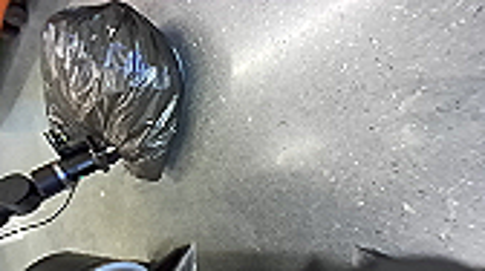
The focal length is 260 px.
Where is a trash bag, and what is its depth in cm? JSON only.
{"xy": [111, 70], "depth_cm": 44.0}
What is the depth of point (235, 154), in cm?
48.8
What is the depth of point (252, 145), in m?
0.463
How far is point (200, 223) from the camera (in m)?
0.570
